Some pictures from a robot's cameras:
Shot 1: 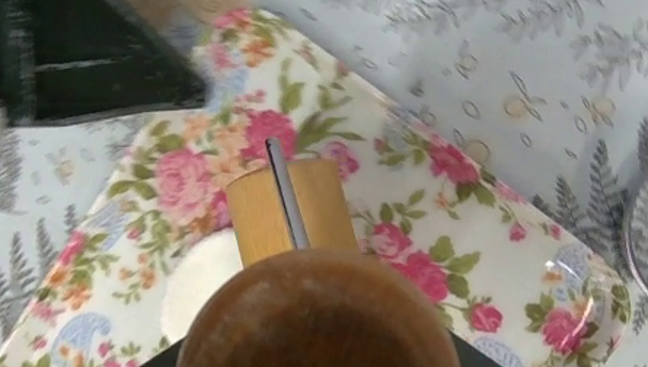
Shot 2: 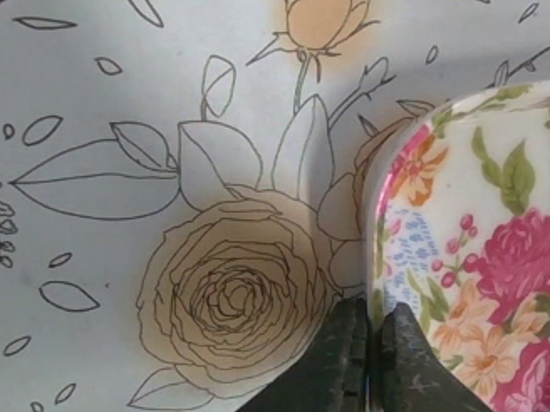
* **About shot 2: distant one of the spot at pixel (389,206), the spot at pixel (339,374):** The spot at pixel (389,206).
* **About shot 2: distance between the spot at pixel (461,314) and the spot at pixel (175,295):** 6 centimetres.
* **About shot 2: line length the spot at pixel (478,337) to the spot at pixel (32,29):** 11 centimetres.
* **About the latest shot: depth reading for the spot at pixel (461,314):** 16 centimetres.
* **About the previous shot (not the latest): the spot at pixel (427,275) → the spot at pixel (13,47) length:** 18 centimetres.
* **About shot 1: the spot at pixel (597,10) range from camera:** 25 centimetres.
